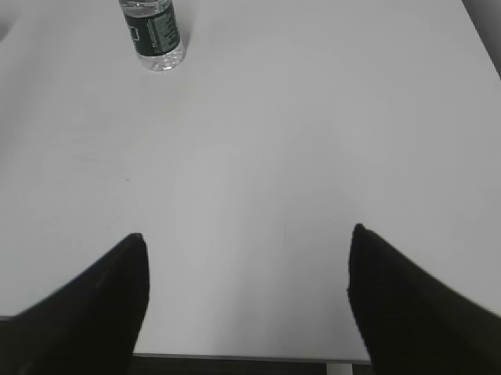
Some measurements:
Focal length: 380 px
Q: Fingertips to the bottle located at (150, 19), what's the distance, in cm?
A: The bottle located at (150, 19) is 39.2 cm away.
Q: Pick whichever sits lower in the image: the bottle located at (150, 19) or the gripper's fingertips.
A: The gripper's fingertips are lower in the image.
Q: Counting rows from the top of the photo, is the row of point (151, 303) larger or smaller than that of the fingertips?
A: The row number is larger for point (151, 303).
